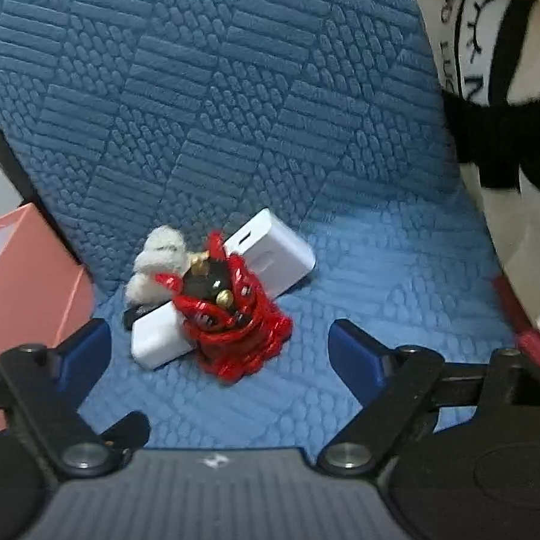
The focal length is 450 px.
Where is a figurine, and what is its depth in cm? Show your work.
Position in the image: (239, 329)
Edges: (188, 336), (259, 283)
Apparent size = sqrt((259 - 188)**2 + (336 - 283)**2) = 89 px
Real size ~ 5.8 cm
Depth = focal length * real size / apparent size = 450 * 5.8 / 89 = 29.3 cm
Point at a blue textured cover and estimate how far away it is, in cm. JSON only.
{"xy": [188, 35], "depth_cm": 30.7}
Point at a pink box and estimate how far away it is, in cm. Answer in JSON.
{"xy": [1, 285], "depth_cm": 32.4}
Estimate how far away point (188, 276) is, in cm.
28.3
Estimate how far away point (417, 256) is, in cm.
31.1
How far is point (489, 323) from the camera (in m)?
0.238
